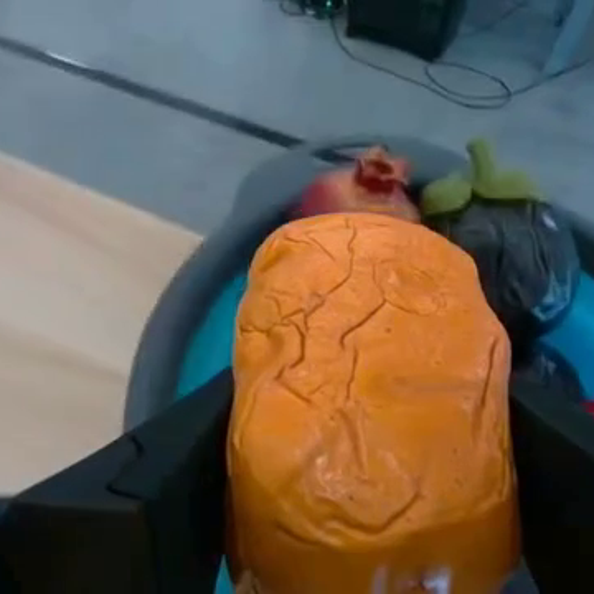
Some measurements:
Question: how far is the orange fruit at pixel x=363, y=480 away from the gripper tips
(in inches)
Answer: ~1.5in

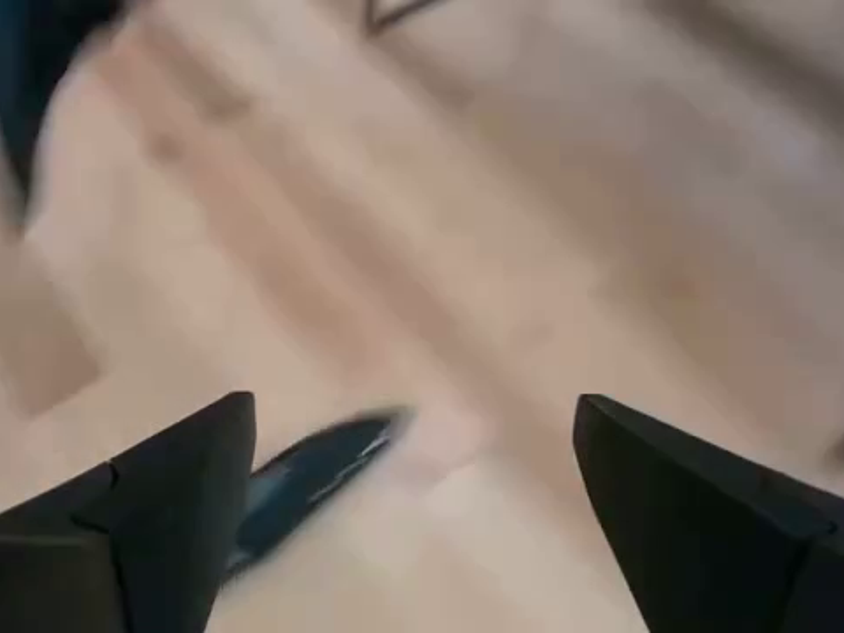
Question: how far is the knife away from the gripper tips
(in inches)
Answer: ~6.6in

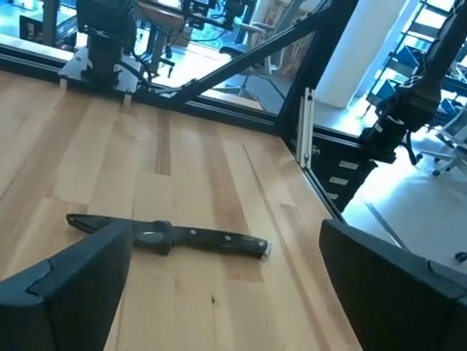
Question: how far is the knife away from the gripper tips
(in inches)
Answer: ~7.6in

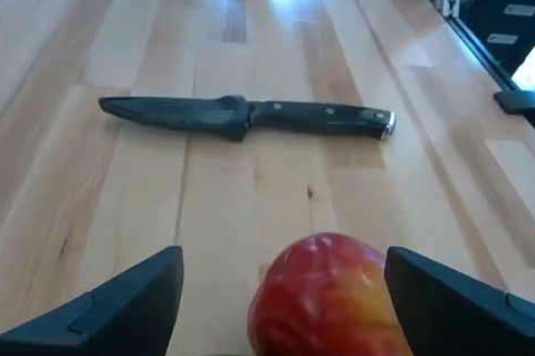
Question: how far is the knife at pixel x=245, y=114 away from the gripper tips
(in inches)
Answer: ~5.8in

